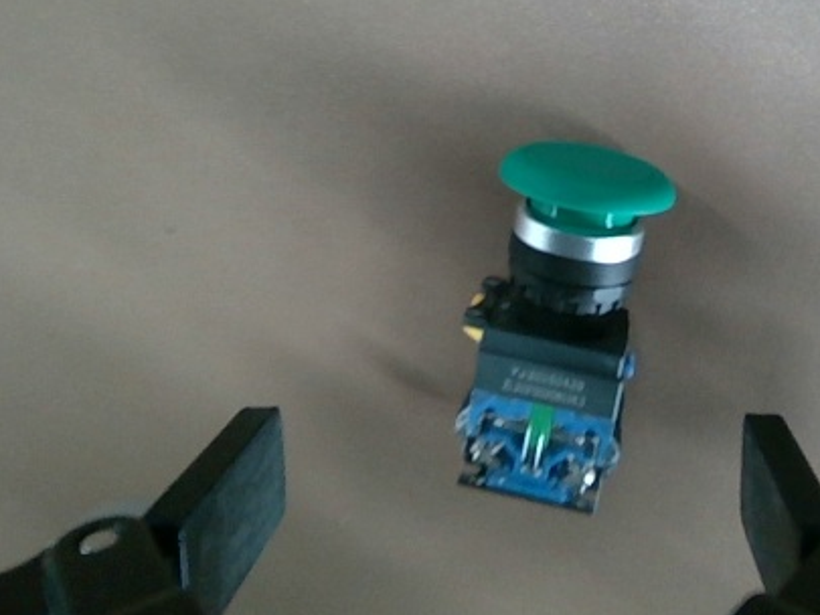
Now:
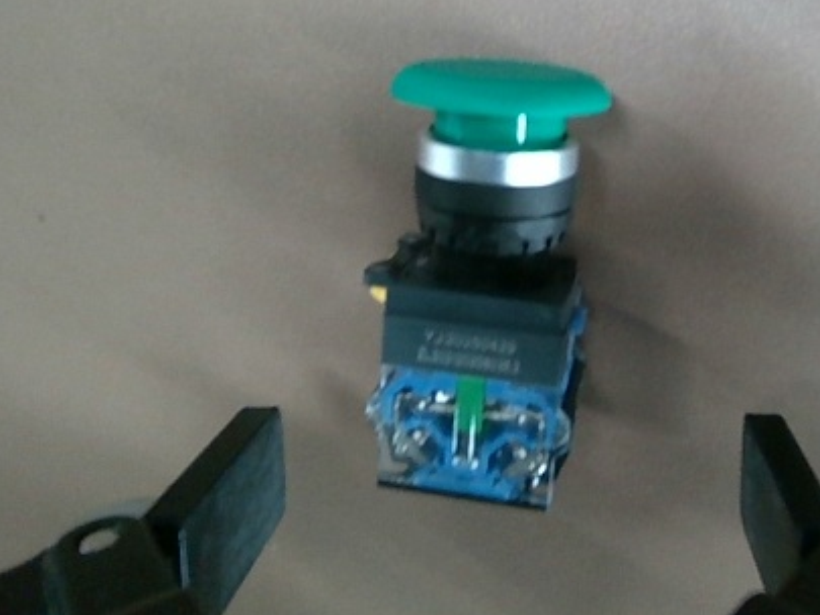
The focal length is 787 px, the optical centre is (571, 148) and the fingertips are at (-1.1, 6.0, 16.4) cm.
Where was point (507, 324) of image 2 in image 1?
[578, 368]
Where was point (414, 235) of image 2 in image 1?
[498, 279]
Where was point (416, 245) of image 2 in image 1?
[499, 289]
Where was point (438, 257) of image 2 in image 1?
[522, 305]
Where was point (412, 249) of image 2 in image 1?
[496, 293]
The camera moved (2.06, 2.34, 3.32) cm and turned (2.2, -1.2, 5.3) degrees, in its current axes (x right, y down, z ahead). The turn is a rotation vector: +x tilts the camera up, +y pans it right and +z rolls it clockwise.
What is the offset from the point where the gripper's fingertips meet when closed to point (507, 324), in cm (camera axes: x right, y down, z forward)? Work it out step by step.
Match in image 1: (578, 368)
Lens distortion: small
Corrected for the turn = (578, 368) rotated by (-2.2, 1.2, -5.3) degrees = (617, 399)
Parallax in x = 617 - 507 = 110 px
Pixels from centre = 617 - 571 = 46 px
Depth = (focal length * move right - pixels from centre * move ahead) / parallax = (787 * 2.06 - 46 * 3.32) / 110 = (1621.22 - 152.72) / 110 = 1468.5 / 110 = 13.3 cm
Right of the camera = (x - centre x) * depth / focal length = (507 - 571) * 13.3 / 787 = -1.1 cm
Down from the camera = (y - centre y) * depth / focal length = (324 - 148) * 13.3 / 787 = 3.0 cm
From the fingertips = (right, down, depth) - fingertips = (-1.1, 3.0, 13.3) - (-1.1, 6.0, 16.4) = (0.0, -3.0, -3.1) cm
Would closing now pinch that exact spot? no
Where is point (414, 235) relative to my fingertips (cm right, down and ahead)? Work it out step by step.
Match in image 1: (498, 279)
Lens distortion: small
Corrected for the turn = (498, 279) rotated by (-2.2, 1.2, -5.3) degrees = (528, 315)
Parallax in x = 528 - 414 = 114 px
Pixels from centre = 528 - 571 = -43 px
Depth = (focal length * move right - pixels from centre * move ahead) / parallax = (787 * 2.06 - (-43) * 3.32) / 114 = (1621.22 - (-142.76)) / 114 = 1763.98 / 114 = 15.5 cm
Right of the camera = (x - centre x) * depth / focal length = (414 - 571) * 15.5 / 787 = -3.1 cm
Down from the camera = (y - centre y) * depth / focal length = (235 - 148) * 15.5 / 787 = 1.7 cm
From the fingertips = (right, down, depth) - fingertips = (-3.1, 1.7, 15.5) - (-1.1, 6.0, 16.4) = (-2.0, -4.3, -0.9) cm
Would closing now pinch that exact spot? no
